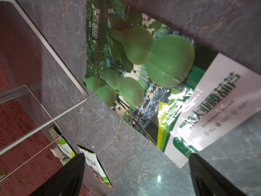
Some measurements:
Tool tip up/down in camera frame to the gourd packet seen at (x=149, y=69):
up
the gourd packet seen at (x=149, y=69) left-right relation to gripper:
right
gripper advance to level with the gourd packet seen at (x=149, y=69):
4.7 centimetres
